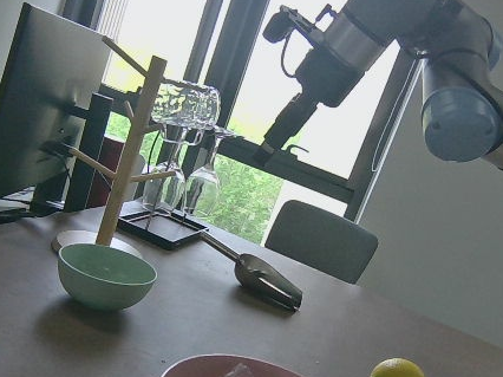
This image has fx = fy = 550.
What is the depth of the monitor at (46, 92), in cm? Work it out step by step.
Real span: about 31.4 cm
Edges: (18, 190), (68, 20)
Span in the image = sqrt((68 - 18)^2 + (190 - 20)^2) = 177 px
Depth = focal length * real span / span in the image = 550 * 31.4 / 177 = 97.6 cm
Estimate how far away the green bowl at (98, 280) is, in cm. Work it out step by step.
Real span: about 11.8 cm
Edges: (58, 263), (147, 292)
Span in the image = sqrt((147 - 58)^2 + (292 - 263)^2) = 94 px
Depth = focal length * real span / span in the image = 550 * 11.8 / 94 = 69.0 cm
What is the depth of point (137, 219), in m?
1.16
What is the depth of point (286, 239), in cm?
228.4
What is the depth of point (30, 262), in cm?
80.2
